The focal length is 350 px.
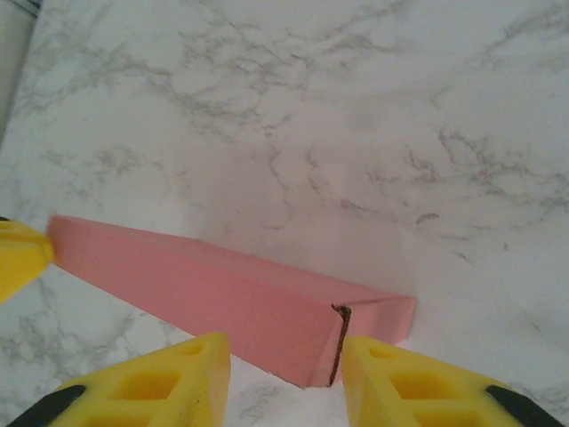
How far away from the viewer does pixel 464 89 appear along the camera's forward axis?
0.787 feet

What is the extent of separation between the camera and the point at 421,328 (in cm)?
22.2

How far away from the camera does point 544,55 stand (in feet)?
0.723

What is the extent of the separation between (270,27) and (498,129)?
232mm

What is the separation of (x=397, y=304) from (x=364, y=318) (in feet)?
0.186

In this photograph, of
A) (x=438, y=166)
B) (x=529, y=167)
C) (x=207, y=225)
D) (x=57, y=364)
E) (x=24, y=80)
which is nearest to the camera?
(x=529, y=167)

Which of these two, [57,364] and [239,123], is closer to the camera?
[239,123]

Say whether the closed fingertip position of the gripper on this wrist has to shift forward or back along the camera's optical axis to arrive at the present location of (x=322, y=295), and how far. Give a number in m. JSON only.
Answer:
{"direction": "forward", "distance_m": 0.042}

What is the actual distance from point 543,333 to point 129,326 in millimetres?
343

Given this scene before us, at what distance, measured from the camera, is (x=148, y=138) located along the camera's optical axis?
0.400 metres

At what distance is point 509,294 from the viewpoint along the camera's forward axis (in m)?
0.203

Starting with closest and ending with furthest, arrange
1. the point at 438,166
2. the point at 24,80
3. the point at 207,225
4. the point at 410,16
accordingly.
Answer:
the point at 438,166 < the point at 410,16 < the point at 207,225 < the point at 24,80

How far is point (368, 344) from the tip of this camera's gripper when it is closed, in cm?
2.3

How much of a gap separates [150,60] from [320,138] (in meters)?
0.273

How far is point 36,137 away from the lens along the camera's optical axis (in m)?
0.537

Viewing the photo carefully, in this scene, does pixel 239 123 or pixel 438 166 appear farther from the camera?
pixel 239 123

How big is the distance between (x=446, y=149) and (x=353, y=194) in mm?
71

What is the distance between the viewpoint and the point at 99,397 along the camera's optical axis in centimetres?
6.1

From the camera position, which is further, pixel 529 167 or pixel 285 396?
pixel 285 396

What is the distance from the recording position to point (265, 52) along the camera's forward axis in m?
0.338

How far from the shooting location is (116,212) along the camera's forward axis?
40.0 centimetres

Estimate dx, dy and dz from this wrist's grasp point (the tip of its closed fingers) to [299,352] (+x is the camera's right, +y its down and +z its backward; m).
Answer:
(0.004, 0.010, -0.024)

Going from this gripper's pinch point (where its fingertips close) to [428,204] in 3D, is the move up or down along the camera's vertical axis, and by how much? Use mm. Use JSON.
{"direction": "up", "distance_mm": 44}

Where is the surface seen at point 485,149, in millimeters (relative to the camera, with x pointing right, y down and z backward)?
(131, -43, -225)

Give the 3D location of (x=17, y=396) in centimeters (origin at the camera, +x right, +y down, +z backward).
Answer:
(-32.2, 21.7, -41.9)

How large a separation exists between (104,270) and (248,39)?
27.7 centimetres

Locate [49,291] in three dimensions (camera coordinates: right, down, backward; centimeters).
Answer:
(-29.4, 9.4, -43.3)
